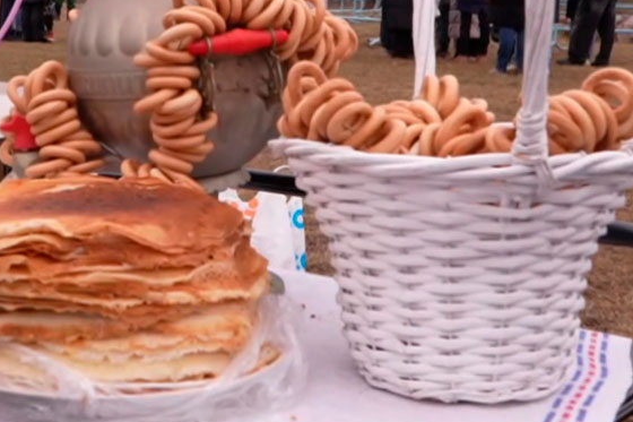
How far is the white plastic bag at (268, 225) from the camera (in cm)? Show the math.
Edge pixels: (220, 198), (301, 198)
True size ≈ 14.6 cm
Apparent size = 301 − 220 = 81 px
Focal length ≈ 1000 px
Depth = focal length × true size ÷ apparent size = 1000 × 14.6 ÷ 81 = 180.2 cm
